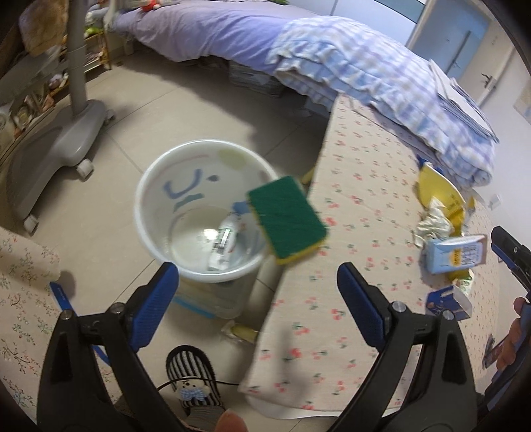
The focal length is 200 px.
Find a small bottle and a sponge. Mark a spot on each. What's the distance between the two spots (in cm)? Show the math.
Small bottle: pixel (224, 241), depth: about 35.4 cm
Sponge: pixel (287, 220), depth: about 20.5 cm
Offset across the image: about 9.9 cm
Depth offset = 35.4 - 20.5 = 14.9 cm
Total distance = sqrt(offset across the image^2 + depth offset^2) = sqrt(9.9^2 + 14.9^2) = 17.9 cm
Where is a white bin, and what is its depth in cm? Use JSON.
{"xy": [146, 203], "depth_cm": 22.6}
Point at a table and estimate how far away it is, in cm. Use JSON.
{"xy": [361, 186], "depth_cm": 27.8}
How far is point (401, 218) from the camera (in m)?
0.268
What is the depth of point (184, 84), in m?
0.829
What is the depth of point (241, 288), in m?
0.365
